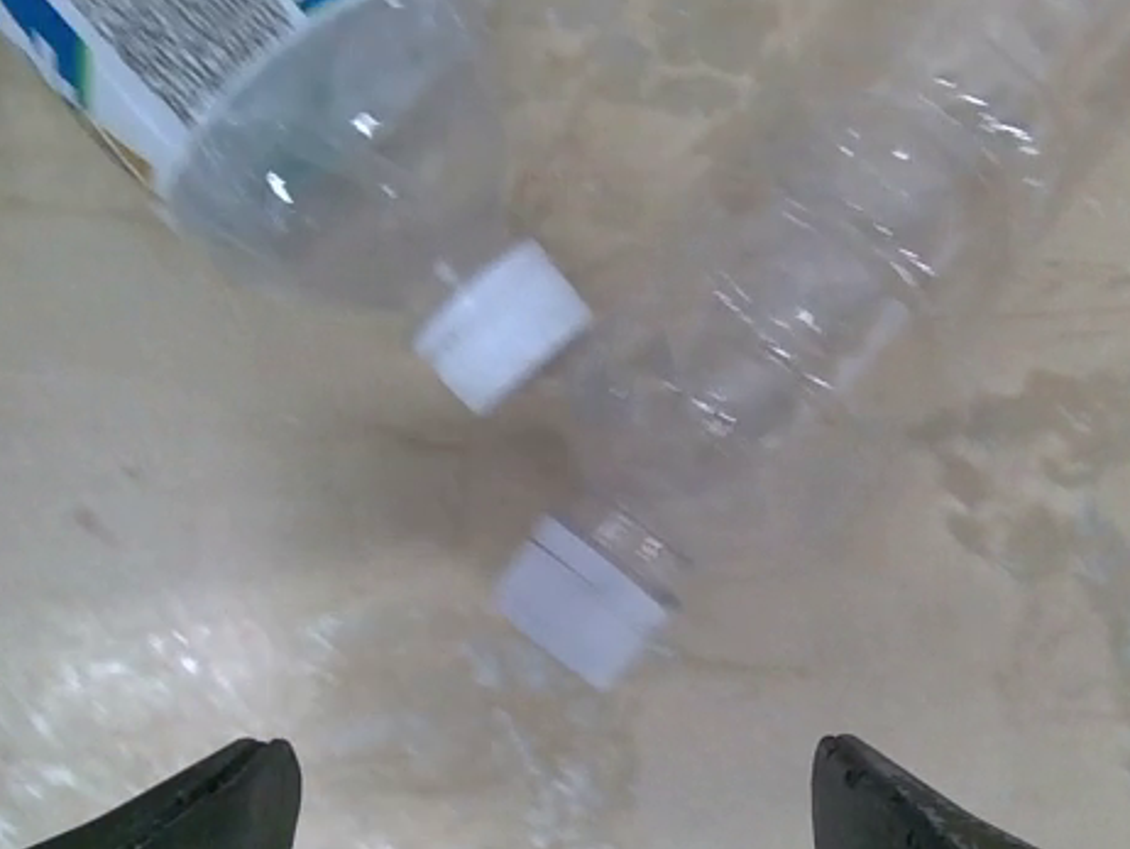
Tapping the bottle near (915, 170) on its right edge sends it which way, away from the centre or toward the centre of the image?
toward the centre
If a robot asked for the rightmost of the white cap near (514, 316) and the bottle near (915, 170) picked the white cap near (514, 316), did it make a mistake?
yes
